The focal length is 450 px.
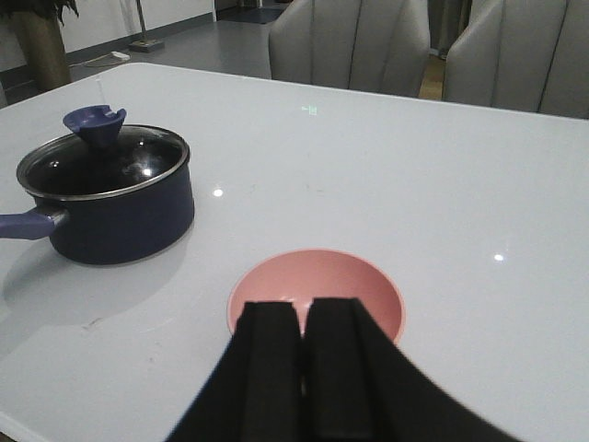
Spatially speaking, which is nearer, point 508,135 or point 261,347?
point 261,347

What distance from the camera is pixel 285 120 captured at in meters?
0.810

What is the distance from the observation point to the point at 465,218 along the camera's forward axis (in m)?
0.541

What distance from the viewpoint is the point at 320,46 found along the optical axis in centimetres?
140.7

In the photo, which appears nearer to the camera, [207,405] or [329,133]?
[207,405]

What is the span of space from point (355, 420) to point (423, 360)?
32.2 cm

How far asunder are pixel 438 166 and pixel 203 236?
0.351m

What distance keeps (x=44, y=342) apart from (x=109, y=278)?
85mm

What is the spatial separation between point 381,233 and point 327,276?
5.49 inches

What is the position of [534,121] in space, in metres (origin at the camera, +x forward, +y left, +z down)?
(0.785, -0.416, -0.153)

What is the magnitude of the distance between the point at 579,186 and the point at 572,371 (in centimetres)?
32.5

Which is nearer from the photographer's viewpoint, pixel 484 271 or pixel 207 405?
pixel 207 405

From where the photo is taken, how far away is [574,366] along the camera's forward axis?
0.365 meters

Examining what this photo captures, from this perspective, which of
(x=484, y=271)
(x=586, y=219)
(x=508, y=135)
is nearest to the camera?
(x=484, y=271)

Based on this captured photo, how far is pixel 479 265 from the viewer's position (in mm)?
469

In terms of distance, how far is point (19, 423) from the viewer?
1.087 feet

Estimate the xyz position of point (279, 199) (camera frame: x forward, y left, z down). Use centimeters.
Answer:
(58.4, 1.6, -1.4)

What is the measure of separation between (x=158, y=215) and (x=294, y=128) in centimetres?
37.0

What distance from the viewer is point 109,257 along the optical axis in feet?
1.539

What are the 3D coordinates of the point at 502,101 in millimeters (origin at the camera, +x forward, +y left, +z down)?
(1205, -555, -286)

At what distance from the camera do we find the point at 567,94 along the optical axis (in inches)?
44.89

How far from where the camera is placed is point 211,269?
18.51 inches

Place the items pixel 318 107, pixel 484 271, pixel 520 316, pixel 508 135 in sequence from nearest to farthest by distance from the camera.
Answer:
pixel 520 316, pixel 484 271, pixel 508 135, pixel 318 107
